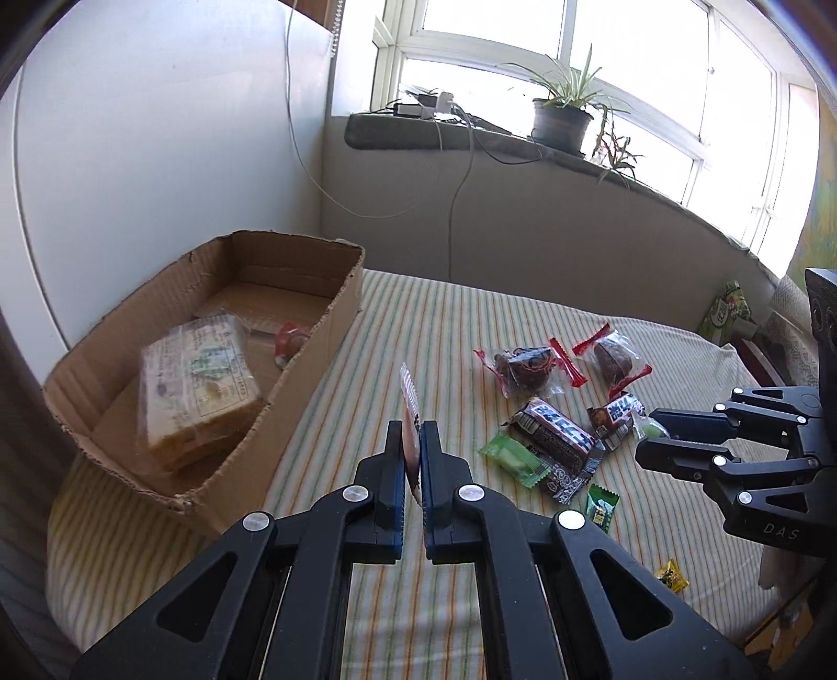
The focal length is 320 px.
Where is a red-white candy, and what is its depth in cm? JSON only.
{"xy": [291, 340], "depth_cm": 24.0}
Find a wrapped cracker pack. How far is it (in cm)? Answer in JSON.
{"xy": [202, 387], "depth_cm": 16.2}
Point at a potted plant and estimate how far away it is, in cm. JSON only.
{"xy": [563, 113], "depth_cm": 49.5}
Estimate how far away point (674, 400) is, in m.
0.26
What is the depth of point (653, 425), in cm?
13.0
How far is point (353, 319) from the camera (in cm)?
29.2
